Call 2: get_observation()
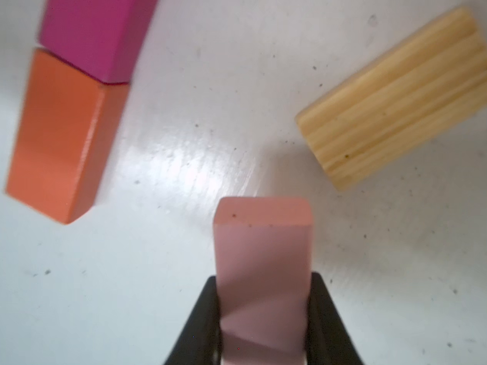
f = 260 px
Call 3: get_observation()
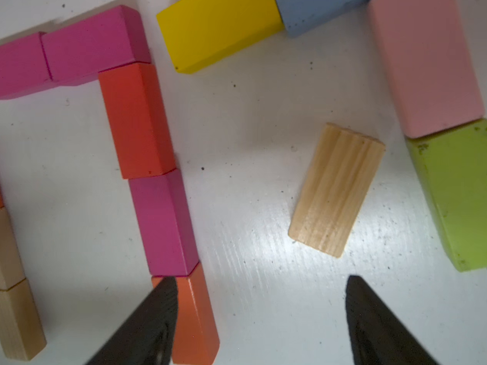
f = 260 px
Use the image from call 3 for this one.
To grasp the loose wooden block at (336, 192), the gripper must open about thirty-one millimetres.
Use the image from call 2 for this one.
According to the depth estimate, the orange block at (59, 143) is one hundred two millimetres from the camera.
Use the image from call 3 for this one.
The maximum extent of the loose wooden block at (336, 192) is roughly sixty-one millimetres.
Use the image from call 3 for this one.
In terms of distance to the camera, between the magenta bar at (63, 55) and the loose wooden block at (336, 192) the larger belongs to the magenta bar.
